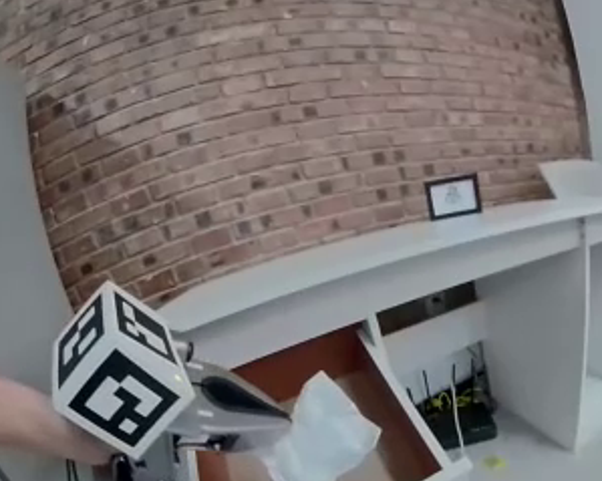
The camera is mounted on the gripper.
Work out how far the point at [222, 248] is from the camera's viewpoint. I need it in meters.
0.936

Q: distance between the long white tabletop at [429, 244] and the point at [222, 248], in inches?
26.8

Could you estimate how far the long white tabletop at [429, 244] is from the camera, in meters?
0.380

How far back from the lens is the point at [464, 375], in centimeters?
96.3

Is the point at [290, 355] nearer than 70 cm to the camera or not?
Yes.

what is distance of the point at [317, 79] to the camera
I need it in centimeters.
97.5

